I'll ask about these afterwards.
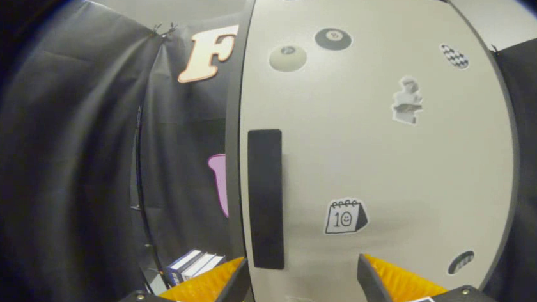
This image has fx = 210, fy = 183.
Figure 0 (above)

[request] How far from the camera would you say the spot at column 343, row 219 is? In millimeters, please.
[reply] 179 millimeters
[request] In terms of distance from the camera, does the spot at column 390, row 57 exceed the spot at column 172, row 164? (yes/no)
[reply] no
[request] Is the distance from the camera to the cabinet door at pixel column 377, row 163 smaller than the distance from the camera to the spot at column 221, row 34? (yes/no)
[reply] yes
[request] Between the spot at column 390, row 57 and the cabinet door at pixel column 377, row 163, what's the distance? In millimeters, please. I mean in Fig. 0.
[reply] 134 millimeters
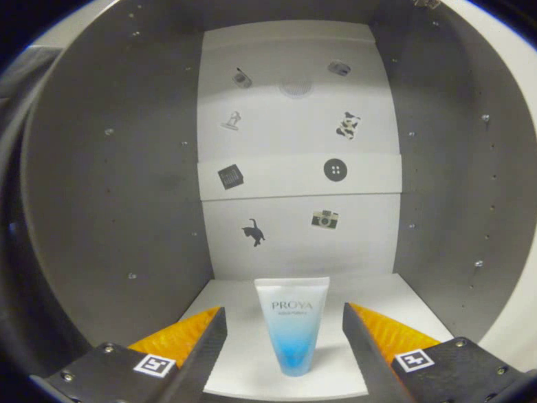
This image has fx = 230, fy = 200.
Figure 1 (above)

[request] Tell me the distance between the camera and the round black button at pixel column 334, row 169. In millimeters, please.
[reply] 344 millimeters
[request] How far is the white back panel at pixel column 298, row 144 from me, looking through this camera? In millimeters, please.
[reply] 349 millimeters
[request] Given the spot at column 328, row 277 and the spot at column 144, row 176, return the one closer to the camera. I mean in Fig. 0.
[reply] the spot at column 328, row 277
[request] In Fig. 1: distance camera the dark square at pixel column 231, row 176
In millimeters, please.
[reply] 364 millimeters
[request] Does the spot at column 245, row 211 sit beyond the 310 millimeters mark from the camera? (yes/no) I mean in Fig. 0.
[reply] no
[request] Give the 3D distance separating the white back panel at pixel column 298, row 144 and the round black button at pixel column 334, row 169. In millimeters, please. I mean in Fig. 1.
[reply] 76 millimeters
